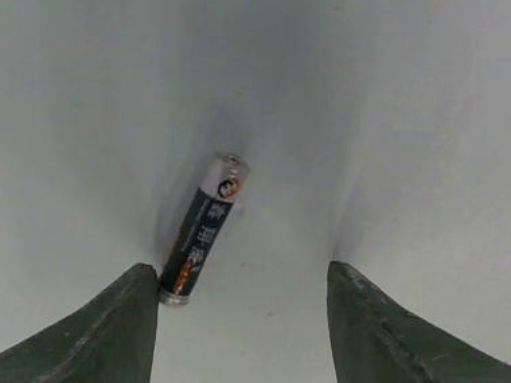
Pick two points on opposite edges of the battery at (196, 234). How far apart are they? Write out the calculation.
Real size ≈ 4.5 cm
Opposite edges: (164, 304), (235, 155)
Size in the image = √((235 - 164)² + (304 - 155)²) = 165 px
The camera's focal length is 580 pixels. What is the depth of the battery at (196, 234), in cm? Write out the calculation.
Depth = focal length × real size / size in the image = 580 × 4.5 / 165 = 15.8 cm
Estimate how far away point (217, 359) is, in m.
0.17
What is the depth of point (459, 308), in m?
0.15
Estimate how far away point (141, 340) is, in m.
0.12
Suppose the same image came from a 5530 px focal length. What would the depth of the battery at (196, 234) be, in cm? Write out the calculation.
Depth = focal length × real size / size in the image = 5530 × 4.5 / 165 = 150.8 cm
